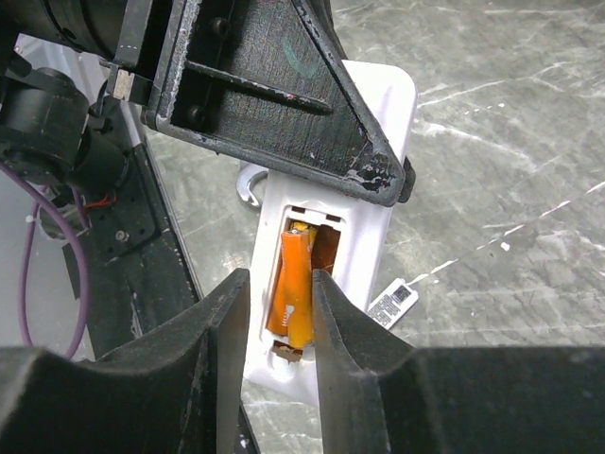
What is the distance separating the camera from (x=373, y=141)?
13.1cm

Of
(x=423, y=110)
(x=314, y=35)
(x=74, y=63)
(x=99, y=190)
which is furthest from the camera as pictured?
(x=74, y=63)

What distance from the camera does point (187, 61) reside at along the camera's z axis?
5.12 inches

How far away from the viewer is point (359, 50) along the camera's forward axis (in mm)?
418

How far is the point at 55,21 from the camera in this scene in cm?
17.1

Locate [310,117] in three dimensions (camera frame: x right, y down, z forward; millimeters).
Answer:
(3, -36, 136)

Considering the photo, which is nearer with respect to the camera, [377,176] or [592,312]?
[377,176]

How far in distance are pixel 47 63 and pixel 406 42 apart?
0.451 metres

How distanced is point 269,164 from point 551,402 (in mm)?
116

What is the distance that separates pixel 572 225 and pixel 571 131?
3.19 inches

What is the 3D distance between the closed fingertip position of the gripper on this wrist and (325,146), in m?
0.049

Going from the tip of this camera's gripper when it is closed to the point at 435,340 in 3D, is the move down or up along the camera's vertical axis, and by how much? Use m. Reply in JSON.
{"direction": "down", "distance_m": 0.071}

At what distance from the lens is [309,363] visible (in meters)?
0.157

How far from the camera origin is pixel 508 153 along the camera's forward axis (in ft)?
1.149

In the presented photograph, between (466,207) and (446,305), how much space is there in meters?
0.084

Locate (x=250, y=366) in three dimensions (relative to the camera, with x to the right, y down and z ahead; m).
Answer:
(-0.020, 0.055, 0.161)

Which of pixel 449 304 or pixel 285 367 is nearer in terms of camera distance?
pixel 285 367

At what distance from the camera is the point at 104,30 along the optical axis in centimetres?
16.0

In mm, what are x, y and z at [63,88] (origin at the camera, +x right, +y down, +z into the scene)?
(-204, -118, 343)

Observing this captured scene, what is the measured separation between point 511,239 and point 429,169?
8.9 cm

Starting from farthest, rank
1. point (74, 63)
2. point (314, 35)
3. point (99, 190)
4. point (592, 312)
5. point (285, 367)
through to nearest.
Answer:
point (74, 63)
point (99, 190)
point (592, 312)
point (285, 367)
point (314, 35)

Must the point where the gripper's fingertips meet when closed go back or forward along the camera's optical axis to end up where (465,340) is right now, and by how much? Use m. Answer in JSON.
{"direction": "forward", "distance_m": 0.171}

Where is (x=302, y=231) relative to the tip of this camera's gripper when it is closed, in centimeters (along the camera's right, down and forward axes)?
(0.8, -1.6, 0.3)

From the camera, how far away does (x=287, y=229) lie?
155 mm

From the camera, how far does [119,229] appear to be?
42.7cm

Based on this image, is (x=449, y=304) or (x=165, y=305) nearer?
(x=449, y=304)

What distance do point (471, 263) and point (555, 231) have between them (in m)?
0.068
